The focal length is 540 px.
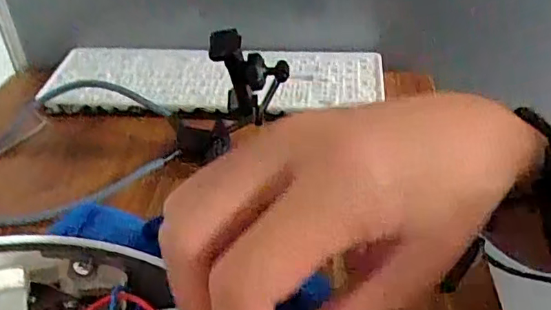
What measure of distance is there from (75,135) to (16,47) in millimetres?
234

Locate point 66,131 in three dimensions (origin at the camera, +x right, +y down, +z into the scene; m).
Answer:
(-0.268, -0.030, 0.690)

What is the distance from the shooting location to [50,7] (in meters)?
1.069

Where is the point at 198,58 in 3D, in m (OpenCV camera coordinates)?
(-0.111, -0.138, 0.773)

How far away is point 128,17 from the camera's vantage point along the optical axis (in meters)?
1.002

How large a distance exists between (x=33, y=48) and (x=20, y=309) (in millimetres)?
1140

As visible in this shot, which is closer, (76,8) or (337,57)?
(337,57)

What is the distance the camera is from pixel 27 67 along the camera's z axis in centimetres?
84.2

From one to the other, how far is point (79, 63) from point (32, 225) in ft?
1.021

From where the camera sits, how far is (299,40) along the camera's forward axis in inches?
32.44

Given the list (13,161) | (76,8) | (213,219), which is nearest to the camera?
(213,219)

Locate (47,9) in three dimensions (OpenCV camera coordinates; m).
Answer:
(-0.456, -0.290, 1.079)

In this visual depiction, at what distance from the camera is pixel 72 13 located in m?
1.060

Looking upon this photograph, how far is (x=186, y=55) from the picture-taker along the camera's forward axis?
78.0cm

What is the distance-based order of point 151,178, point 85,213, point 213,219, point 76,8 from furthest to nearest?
point 76,8
point 151,178
point 85,213
point 213,219

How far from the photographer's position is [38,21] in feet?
3.643

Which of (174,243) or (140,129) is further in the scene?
(140,129)

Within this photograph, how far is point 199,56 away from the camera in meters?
0.777

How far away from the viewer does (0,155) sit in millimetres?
687

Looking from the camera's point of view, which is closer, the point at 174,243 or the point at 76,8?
the point at 174,243

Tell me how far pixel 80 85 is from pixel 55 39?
534 millimetres

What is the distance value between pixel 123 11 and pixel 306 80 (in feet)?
1.468

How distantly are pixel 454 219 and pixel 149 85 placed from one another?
600mm
